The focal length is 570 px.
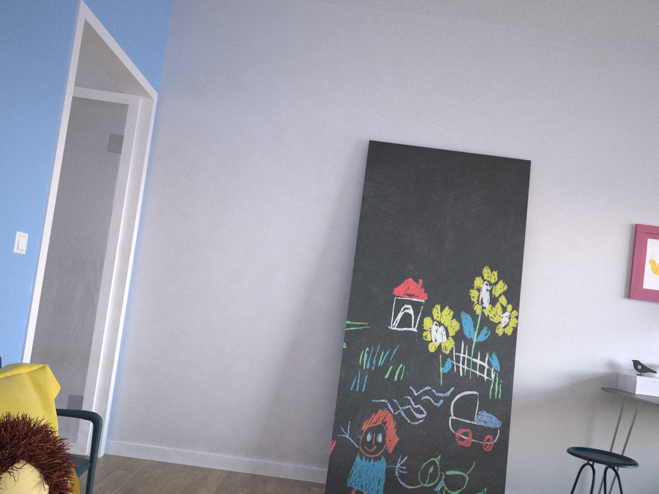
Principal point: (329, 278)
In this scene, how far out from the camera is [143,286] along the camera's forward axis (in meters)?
3.35

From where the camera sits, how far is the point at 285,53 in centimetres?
343

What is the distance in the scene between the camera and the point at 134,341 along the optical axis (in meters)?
3.33

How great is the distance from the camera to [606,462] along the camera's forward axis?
105 inches

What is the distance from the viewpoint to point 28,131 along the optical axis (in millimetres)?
2117

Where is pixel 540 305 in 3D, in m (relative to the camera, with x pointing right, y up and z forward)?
(1.23, -0.16, 3.33)

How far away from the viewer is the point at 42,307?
127 inches

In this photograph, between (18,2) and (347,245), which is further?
(347,245)

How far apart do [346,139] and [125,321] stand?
169cm

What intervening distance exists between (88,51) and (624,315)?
10.6ft

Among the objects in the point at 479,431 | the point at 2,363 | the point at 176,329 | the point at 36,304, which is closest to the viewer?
the point at 2,363

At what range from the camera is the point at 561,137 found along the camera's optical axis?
3384 millimetres

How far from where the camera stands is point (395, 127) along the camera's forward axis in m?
3.40

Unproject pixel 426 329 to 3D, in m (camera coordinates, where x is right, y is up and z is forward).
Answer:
(0.54, -0.28, 3.19)

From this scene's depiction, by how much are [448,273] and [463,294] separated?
5.8 inches

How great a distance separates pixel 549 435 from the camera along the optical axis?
3.28 metres

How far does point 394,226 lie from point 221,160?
110 centimetres

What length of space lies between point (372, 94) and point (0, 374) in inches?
108

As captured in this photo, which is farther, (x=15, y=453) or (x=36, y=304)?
(x=36, y=304)

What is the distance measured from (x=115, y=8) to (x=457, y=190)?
202cm

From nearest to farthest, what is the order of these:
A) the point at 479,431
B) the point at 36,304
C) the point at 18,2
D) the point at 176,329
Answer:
the point at 18,2, the point at 36,304, the point at 479,431, the point at 176,329

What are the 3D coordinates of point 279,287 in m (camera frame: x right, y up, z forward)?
(-0.29, -0.06, 3.34)

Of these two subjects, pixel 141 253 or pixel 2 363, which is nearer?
pixel 2 363
